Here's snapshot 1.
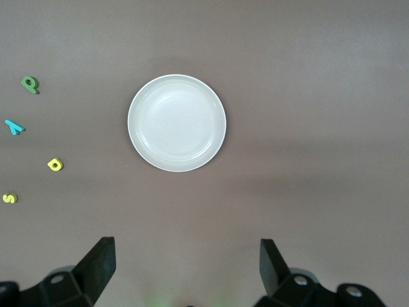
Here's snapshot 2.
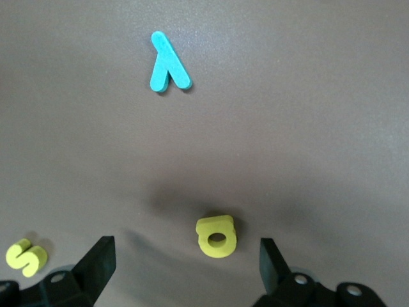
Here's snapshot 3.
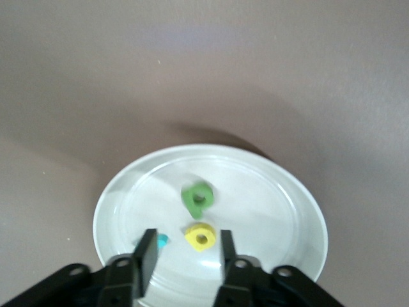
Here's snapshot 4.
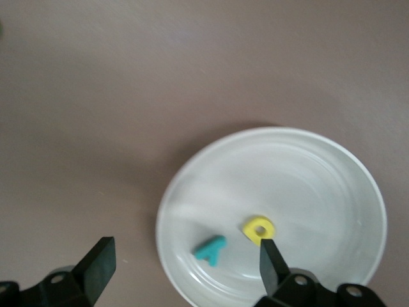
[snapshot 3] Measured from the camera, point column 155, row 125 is 20 cm away.
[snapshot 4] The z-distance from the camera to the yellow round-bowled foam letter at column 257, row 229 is 24 cm.
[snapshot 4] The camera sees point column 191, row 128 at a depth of 22 cm.
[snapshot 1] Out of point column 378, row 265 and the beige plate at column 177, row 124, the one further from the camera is point column 378, row 265.
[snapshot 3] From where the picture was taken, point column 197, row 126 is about 19 cm away.
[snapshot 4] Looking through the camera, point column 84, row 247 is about 25 cm away.
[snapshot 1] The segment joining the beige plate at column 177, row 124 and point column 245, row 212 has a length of 26 cm.
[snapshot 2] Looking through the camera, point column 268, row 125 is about 15 cm away.
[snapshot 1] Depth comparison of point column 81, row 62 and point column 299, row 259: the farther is point column 299, row 259.
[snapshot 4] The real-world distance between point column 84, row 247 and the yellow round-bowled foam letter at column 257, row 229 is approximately 18 cm.
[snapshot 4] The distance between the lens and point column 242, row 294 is 25 cm.
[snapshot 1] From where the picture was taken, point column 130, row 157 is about 54 cm away.
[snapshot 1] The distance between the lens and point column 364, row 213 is 58 cm.
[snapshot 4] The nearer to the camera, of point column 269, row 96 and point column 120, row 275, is point column 269, row 96.
